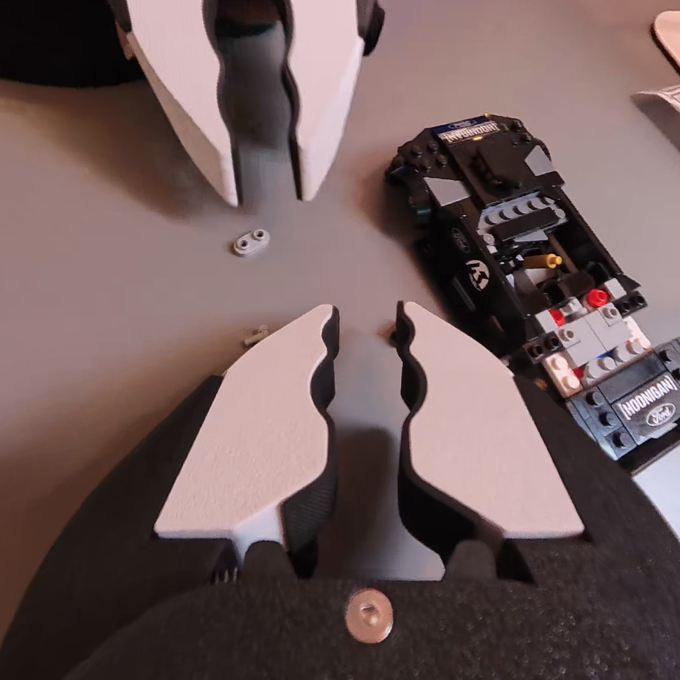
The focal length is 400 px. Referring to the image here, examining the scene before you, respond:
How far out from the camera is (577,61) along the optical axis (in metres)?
0.249

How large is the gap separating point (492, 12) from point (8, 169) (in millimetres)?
290

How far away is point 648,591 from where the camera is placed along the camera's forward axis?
0.174ft

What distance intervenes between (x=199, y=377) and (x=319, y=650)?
0.118 meters

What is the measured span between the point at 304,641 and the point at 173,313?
0.442 ft

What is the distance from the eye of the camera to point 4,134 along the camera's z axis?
17.9 cm

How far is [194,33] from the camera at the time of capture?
12.5 centimetres

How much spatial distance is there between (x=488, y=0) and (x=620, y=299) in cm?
23.6

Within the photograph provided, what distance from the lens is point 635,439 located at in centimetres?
13.4

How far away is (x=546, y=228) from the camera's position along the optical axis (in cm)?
16.6

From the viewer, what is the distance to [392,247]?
18.2 cm

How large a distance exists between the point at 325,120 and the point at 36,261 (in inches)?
4.79

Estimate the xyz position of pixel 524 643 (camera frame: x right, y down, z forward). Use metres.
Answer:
(0.022, 0.035, 0.046)

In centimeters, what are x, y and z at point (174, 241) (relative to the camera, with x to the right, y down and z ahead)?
(-6.7, -4.1, 17.1)

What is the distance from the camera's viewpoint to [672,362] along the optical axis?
0.147 m

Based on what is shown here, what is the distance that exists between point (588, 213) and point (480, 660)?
8.79 inches

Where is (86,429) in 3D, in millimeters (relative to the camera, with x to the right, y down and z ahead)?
(-84, 30, 142)

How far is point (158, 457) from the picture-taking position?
0.256 feet
